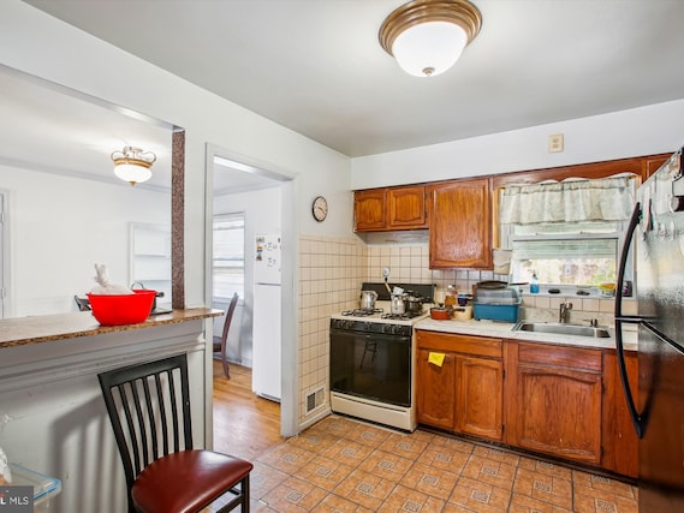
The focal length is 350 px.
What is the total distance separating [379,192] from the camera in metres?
3.51

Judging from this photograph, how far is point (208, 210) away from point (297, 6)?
1.17 meters

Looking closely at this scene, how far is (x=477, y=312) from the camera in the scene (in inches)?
117

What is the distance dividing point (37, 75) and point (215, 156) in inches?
35.8

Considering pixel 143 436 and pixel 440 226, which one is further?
pixel 440 226

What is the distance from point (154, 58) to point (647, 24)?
7.63 ft

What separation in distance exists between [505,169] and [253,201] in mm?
3009

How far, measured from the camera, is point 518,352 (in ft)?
8.30

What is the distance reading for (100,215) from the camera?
171 inches

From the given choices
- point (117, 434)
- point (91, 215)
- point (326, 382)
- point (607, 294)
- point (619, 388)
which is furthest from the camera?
point (91, 215)

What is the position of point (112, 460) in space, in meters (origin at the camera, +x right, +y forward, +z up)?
(-1.05, 1.60, -0.94)

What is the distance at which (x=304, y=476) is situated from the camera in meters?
2.28

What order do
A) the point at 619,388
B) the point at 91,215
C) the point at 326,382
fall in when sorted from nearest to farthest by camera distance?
the point at 619,388
the point at 326,382
the point at 91,215

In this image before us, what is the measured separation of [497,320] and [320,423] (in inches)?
67.8

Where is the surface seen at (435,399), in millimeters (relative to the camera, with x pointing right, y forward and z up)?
(745, 2834, -1140)

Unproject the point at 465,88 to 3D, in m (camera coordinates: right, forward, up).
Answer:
(0.75, 2.16, 1.02)

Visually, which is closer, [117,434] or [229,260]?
[117,434]

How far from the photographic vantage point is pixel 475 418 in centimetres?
268

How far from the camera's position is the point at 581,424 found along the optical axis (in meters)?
2.34

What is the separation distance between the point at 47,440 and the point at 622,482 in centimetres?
312

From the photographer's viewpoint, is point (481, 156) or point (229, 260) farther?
point (229, 260)

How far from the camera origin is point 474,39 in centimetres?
166

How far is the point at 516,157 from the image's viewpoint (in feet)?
9.44
